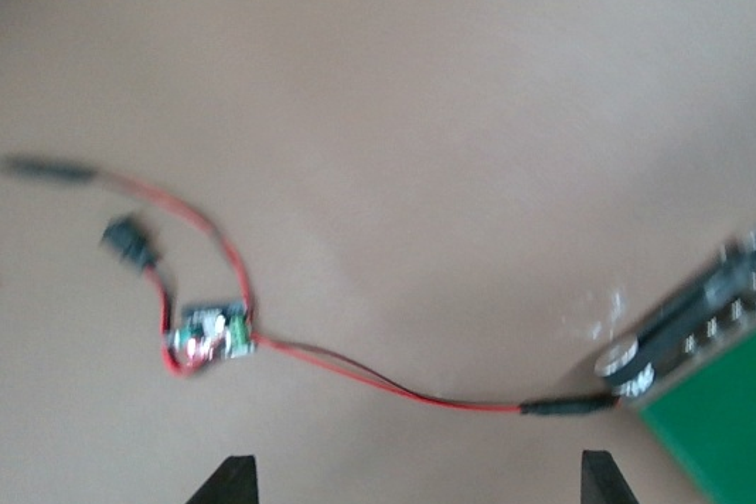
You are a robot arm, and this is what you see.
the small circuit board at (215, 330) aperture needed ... 3.9 centimetres
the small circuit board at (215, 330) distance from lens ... 37.1 centimetres
